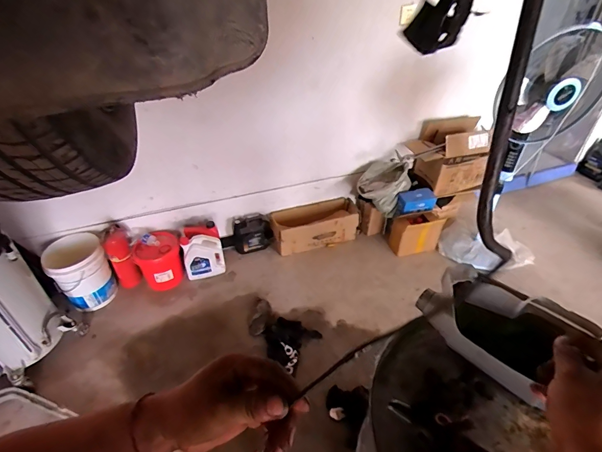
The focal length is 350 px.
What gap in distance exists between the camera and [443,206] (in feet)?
7.73

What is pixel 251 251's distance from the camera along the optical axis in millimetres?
2233

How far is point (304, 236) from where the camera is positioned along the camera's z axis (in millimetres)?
2179

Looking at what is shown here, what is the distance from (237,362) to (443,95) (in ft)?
8.07

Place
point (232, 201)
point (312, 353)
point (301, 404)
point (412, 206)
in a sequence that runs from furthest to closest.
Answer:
point (412, 206) > point (232, 201) > point (312, 353) > point (301, 404)

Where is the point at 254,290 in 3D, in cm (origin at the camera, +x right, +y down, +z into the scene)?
(-27.7, 37.6, 199.8)

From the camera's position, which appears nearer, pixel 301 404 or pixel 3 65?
pixel 3 65

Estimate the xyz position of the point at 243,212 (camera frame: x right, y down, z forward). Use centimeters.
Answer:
(-35.8, -8.3, 212.3)

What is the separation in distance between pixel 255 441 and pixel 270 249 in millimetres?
1089

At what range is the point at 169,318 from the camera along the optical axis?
6.110ft

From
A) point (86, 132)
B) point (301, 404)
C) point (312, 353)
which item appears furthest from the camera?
point (312, 353)

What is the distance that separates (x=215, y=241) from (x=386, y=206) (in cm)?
107.8

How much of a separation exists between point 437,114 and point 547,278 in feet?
3.88

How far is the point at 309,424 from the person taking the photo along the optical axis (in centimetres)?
149.4

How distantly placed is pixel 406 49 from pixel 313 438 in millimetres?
2115

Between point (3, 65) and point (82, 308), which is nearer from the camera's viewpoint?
point (3, 65)

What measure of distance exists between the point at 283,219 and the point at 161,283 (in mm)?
852

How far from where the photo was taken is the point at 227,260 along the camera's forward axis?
2.20 metres

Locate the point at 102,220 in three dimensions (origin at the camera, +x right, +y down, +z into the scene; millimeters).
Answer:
(-1081, -29, 1803)

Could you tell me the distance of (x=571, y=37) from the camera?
149.0cm

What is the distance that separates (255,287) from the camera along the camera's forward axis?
201.9 cm

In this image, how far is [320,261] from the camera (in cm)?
234.3

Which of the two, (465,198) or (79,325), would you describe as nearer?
(79,325)
